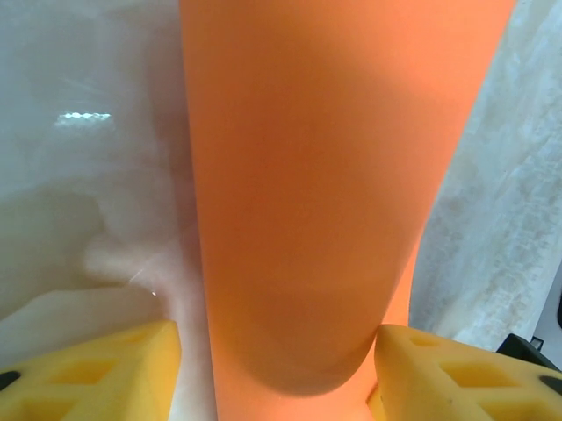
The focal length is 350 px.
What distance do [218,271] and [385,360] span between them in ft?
0.157

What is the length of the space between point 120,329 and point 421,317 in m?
0.184

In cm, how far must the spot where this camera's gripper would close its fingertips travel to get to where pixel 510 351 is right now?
13.0

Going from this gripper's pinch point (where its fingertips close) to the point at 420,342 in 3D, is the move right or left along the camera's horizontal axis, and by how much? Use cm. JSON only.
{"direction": "right", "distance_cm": 3.3}

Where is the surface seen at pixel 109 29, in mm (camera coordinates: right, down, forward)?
(-33, -37, 68)

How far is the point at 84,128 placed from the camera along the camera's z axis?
2.78 inches

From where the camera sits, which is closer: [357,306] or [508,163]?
[357,306]

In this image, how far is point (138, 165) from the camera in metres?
0.080

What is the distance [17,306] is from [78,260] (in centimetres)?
1.5

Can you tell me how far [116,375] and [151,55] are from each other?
0.066m

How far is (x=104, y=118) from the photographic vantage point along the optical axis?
0.237ft

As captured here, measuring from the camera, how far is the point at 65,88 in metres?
0.066

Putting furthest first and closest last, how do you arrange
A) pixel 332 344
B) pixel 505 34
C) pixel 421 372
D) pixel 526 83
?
pixel 526 83 → pixel 505 34 → pixel 332 344 → pixel 421 372

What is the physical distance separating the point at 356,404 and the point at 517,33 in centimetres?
20.1

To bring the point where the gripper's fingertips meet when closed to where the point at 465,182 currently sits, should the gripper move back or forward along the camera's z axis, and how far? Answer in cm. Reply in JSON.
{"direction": "forward", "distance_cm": 10.3}

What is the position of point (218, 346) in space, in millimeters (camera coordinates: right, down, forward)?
(-16, 37, 94)

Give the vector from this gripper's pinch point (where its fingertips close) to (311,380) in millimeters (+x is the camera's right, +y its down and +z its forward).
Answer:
(9, 12, 1)

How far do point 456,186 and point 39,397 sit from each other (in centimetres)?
19.8

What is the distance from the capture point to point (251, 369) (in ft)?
0.301

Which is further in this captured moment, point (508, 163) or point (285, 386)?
point (508, 163)

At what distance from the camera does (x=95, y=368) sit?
0.236 feet

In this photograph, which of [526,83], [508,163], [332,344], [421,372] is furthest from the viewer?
[508,163]

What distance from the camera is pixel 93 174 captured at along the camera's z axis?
74 millimetres

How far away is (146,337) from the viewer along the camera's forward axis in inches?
3.16

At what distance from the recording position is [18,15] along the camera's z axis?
5.9cm

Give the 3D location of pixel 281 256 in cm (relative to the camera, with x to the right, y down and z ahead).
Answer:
(0.1, 0.9, 7.3)
